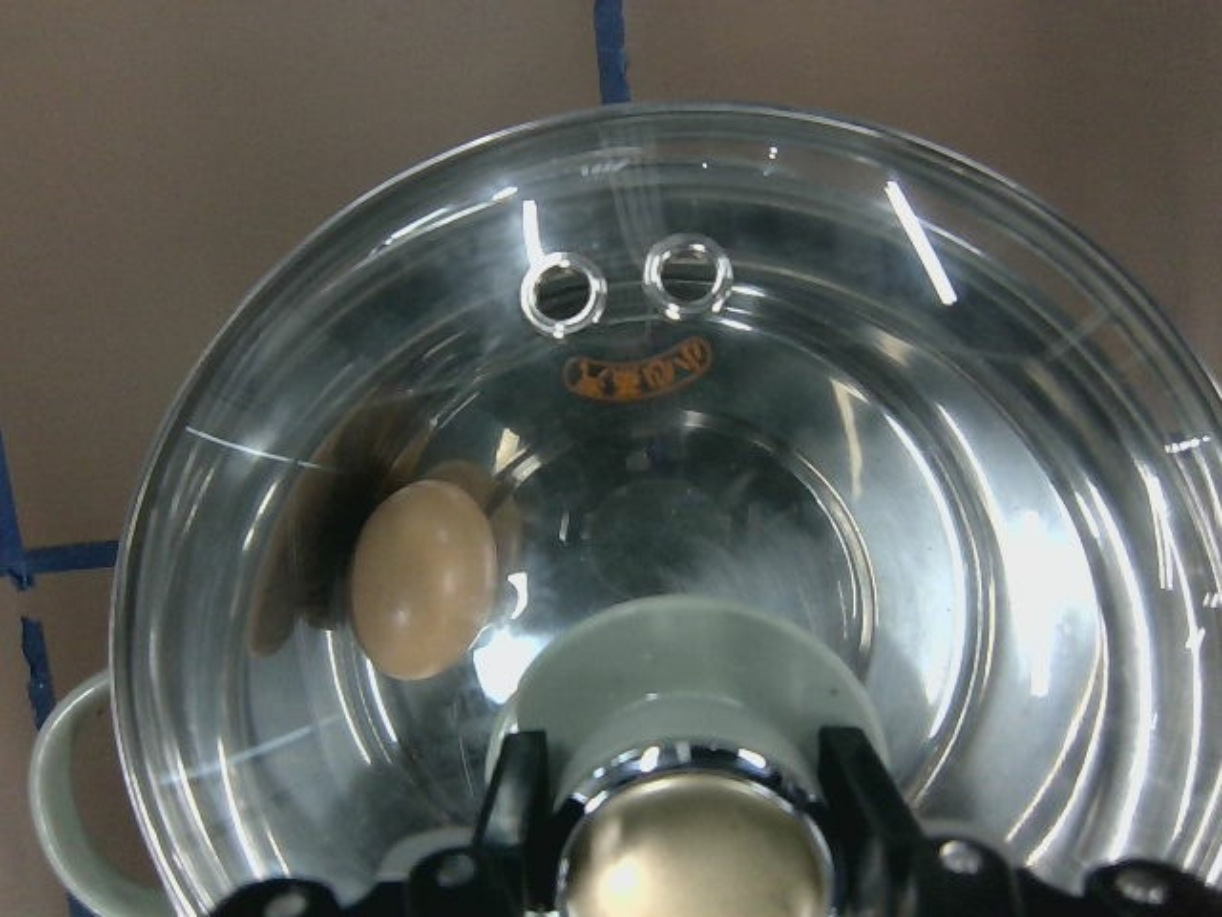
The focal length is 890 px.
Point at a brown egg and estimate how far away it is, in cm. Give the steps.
Pixel: (426, 549)
Opposite edges: (423, 482), (423, 677)
Size in the image = 677 − 482 = 195 px
Actual size ≈ 5.6 cm
Depth = focal length × actual size / size in the image = 890 × 5.6 / 195 = 25.6 cm
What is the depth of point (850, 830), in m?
0.126
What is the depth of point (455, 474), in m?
0.261
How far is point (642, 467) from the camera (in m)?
0.279
